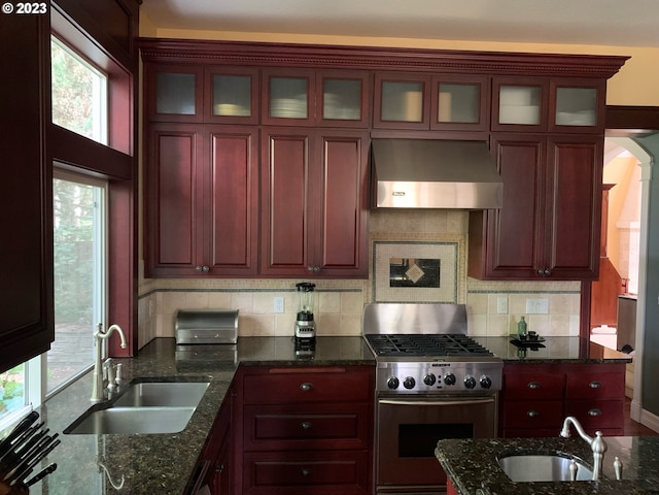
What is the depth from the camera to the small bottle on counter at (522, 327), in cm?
324.8
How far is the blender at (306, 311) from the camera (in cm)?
311.1
